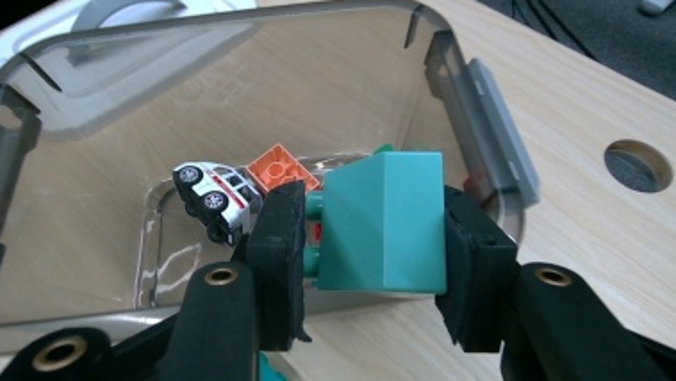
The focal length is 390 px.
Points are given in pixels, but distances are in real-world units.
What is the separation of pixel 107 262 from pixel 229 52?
17.8 centimetres

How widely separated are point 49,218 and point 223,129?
5.80 inches

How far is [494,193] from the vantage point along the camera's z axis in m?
0.16

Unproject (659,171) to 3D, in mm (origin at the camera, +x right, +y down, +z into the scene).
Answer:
(258, -15, 315)

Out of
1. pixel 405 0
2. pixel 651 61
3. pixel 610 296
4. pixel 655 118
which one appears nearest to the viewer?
pixel 405 0

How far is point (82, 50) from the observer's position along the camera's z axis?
206mm

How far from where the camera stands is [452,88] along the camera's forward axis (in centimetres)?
19.2

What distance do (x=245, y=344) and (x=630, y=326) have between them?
0.29 metres

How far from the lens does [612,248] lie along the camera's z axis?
0.28m

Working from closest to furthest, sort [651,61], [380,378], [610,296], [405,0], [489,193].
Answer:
1. [489,193]
2. [405,0]
3. [380,378]
4. [610,296]
5. [651,61]

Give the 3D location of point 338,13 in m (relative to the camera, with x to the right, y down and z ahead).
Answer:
(0.000, -0.098, 0.212)

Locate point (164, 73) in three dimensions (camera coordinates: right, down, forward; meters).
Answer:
(-0.107, -0.072, 0.236)

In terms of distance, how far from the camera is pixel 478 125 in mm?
175

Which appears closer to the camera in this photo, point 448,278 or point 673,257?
point 448,278

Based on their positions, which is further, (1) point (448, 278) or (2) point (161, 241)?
(2) point (161, 241)

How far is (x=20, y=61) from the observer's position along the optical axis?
19.7cm

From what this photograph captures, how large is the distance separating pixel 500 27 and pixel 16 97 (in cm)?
39.6

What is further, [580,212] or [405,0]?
[580,212]

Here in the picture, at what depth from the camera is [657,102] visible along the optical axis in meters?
0.34

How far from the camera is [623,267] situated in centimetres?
27.2

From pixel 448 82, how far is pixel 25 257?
226mm

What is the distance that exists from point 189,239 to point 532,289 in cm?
26.3

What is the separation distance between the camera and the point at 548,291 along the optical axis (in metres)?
0.07
